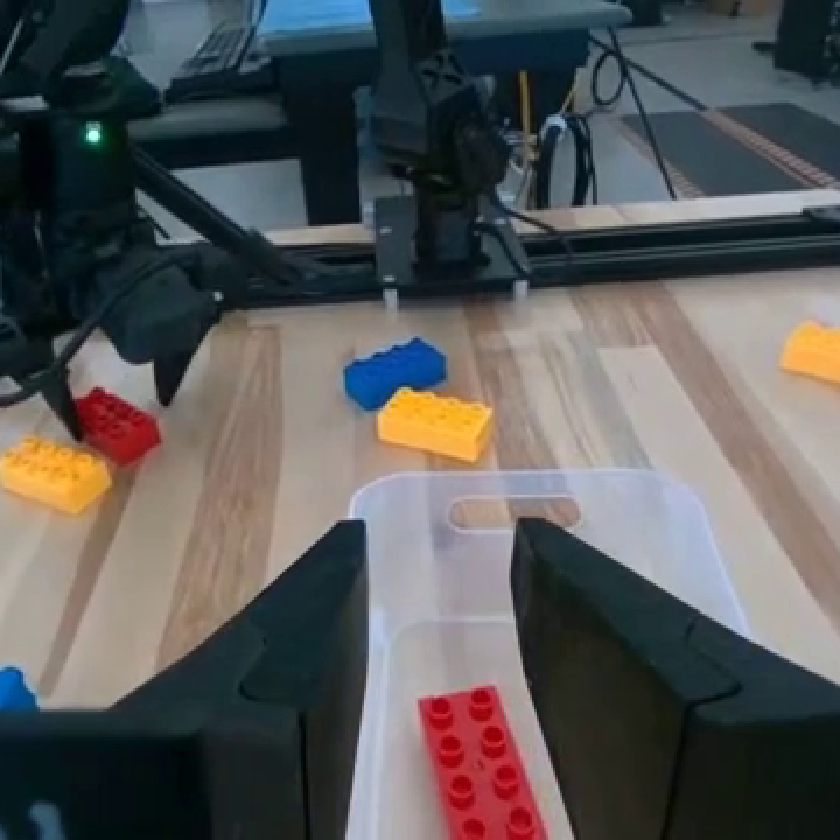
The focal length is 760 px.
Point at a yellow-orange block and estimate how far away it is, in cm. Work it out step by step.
Pixel: (435, 423)
Edges: (382, 411), (489, 436)
Apparent size = √((489 − 382)² + (436 − 411)²) = 110 px
Real size ≈ 6.7 cm
Distance from the camera = focal length × real size ÷ apparent size = 760 × 6.7 ÷ 110 = 46.3 cm
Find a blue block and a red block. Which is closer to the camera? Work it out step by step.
Blue block: pixel (409, 365), depth ≈ 51.6 cm
Red block: pixel (486, 801), depth ≈ 26.5 cm
Depths: 26.5 < 51.6
Closer: red block
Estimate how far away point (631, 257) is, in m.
0.641
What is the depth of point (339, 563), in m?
0.088
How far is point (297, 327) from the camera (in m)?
0.612
